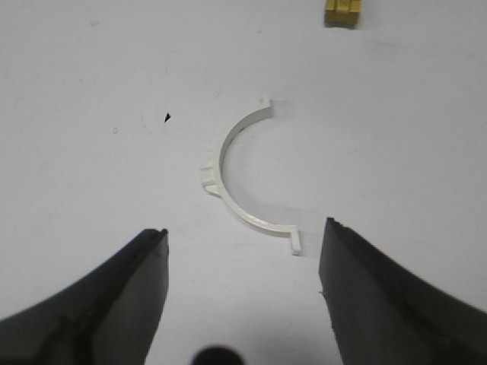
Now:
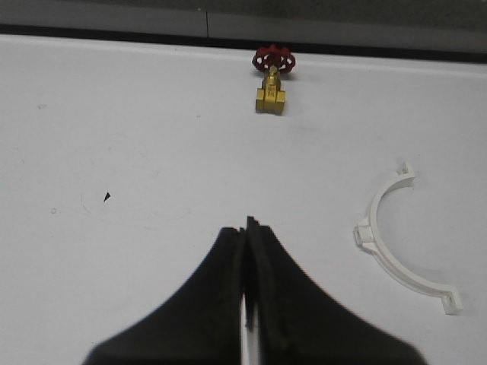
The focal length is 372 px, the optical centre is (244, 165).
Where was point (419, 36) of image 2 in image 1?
out of view
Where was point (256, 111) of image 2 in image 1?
[325, 24]
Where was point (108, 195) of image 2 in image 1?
[168, 115]
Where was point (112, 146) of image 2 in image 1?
[169, 64]
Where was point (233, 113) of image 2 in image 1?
[299, 27]
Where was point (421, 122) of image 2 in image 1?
out of view
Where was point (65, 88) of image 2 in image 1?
[117, 1]
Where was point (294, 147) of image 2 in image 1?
[368, 65]
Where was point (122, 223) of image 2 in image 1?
[183, 144]
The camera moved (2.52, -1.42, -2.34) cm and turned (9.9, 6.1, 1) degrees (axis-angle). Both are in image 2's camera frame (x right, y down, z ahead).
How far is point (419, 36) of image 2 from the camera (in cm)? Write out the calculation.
Match in image 1: out of view, so can't triangulate
Depth by eye ≈ 48.7 cm
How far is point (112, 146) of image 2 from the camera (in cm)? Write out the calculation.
Match in image 1: (169, 64)
Lens distortion: small
Without the rotation = (169, 64) rotated by (-9.9, -6.1, -1) degrees = (128, 130)
Parallax in x = 128 − 112 = 16 px
Pixels from centre = 128 − 244 = -116 px
Depth = (focal length × move right − pixels from centre × move ahead) ÷ parallax = (372 × 2.52 − (-116) × (-2.34)) ÷ 16 = (937.44 − 271.44) ÷ 16 = 666 ÷ 16 = 41.6 cm
